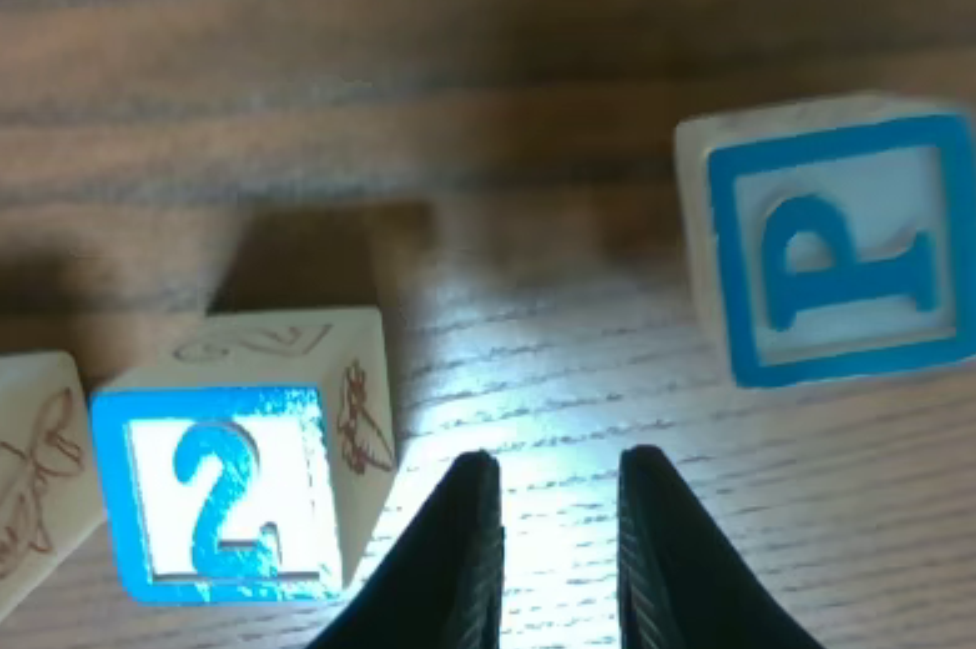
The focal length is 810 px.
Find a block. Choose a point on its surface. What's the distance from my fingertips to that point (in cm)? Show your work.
Where the fingertips would meet: at (547, 511), depth ~ 9.5 cm
Block: at (243, 433), depth ~ 10.0 cm
Ahead = object depth - fingertip depth = 10.0 - 9.5 = 0.5 cm
Right of the fingertips ~ -3.8 cm
Down from the fingertips ~ -0.8 cm
Total distance = sqrt(ahead**2 + right**2 + down**2) = sqrt(0.5**2 + (-3.8)**2 + (-0.8)**2) = 3.9 cm
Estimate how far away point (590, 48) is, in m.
0.119
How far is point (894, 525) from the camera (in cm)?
13.1
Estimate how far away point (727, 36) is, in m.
0.118
